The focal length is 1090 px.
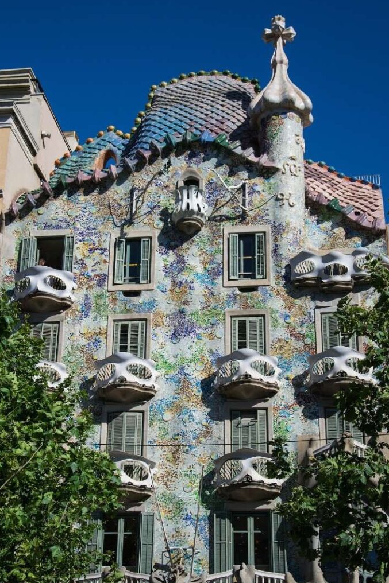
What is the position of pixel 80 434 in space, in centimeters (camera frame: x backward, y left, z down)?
(-2442, 255, 321)

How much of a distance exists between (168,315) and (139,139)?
719 centimetres

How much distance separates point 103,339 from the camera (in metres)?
32.2

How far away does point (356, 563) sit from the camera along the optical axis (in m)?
22.1

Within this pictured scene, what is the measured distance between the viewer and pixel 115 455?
97.2 ft

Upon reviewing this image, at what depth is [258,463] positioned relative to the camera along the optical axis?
2909 cm

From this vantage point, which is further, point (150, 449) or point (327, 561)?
point (150, 449)

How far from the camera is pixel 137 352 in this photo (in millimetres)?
31857

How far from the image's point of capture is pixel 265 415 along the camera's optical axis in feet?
100

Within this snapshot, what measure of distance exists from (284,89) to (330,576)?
15511 millimetres

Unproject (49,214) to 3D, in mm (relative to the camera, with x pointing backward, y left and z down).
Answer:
(-34435, 4604, -2429)

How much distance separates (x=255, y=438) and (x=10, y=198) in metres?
11.5

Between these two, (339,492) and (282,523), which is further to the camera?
(282,523)

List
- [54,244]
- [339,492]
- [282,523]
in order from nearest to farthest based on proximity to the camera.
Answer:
[339,492] < [282,523] < [54,244]

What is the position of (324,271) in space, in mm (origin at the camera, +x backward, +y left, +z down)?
(-31785, -3795, -579)

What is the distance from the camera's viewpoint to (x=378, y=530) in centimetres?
2198

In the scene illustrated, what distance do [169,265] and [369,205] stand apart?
280 inches

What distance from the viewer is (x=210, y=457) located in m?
30.1

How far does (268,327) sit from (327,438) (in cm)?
376

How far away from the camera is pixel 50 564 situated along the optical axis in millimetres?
23369

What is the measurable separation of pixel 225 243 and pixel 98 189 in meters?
4.64

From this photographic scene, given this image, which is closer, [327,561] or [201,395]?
[327,561]

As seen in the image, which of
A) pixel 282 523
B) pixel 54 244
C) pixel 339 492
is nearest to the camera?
pixel 339 492
